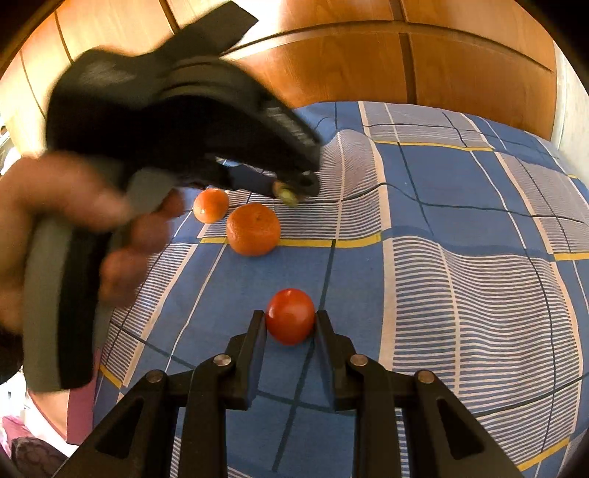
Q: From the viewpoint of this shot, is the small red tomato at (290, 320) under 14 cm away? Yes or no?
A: Yes.
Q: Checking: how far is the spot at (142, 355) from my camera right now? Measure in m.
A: 0.137 m.
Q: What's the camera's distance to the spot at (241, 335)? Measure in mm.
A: 95 mm.
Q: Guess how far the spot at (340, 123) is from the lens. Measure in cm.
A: 24.1 cm.
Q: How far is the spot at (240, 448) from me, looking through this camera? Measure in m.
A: 0.087 m.
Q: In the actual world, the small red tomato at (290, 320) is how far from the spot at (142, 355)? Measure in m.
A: 0.126 m.
